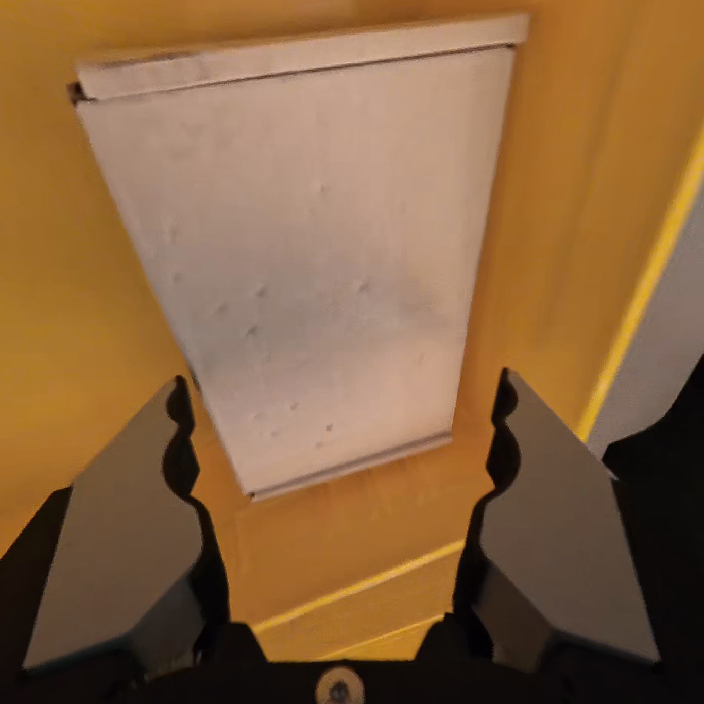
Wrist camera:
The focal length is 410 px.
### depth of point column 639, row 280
About 112 mm.

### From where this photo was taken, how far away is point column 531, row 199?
About 138 mm.

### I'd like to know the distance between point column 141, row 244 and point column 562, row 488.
About 115 mm.

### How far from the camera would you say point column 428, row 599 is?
About 334 mm.

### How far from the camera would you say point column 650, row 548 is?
About 69 mm.

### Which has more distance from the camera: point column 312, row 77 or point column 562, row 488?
Point column 312, row 77.

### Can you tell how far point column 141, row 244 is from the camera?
About 110 mm.

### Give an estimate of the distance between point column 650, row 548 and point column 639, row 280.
About 71 mm.

